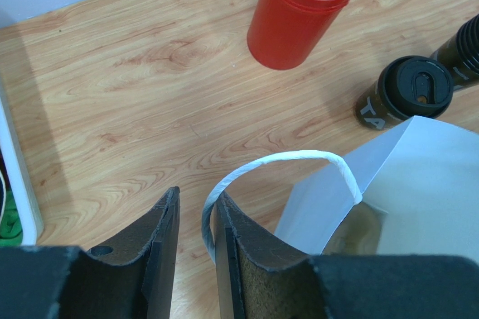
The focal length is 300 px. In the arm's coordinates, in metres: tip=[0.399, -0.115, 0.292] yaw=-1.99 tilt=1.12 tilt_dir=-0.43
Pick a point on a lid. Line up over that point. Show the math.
Lid: pixel (418, 79)
Spot straight below the gripper: (194, 219)
Gap right in the picture ≈ 0.274 m
Gap up in the picture ≈ 0.166 m
Picture right, in the arm's axes = (cos(yaw), sin(yaw)) = (cos(-1.99), sin(-1.99)) = (-0.407, -0.913)
Picture up, in the arm's axes = (-sin(yaw), cos(yaw)) = (0.913, -0.407)
Move = gap right · picture right + gap up · picture up = 0.274 · (-0.407, -0.913) + 0.166 · (0.913, -0.407) = (0.040, -0.318) m
New position = tip + move = (0.399, -0.115) + (0.040, -0.318) = (0.439, -0.433) m
Length of the move = √(0.040² + (-0.318)²) = 0.321 m
Lined up before the move (within 0.02 m)? 0.321 ≥ 0.02, so no
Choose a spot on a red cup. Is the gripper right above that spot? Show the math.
Red cup: pixel (293, 18)
Spot straight below the gripper: (194, 219)
Gap right in the picture ≈ 0.117 m
Gap up in the picture ≈ 0.233 m
Picture right, in the arm's axes = (cos(yaw), sin(yaw)) = (cos(-1.99), sin(-1.99)) = (-0.407, -0.913)
Picture up, in the arm's axes = (-sin(yaw), cos(yaw)) = (0.913, -0.407)
Move = gap right · picture right + gap up · picture up = 0.117 · (-0.407, -0.913) + 0.233 · (0.913, -0.407) = (0.165, -0.202) m
New position = tip + move = (0.399, -0.115) + (0.165, -0.202) = (0.564, -0.317) m
Length of the move = √(0.165² + (-0.202)²) = 0.261 m
Lined up (within 0.02 m)? 0.261 ≥ 0.02, so no
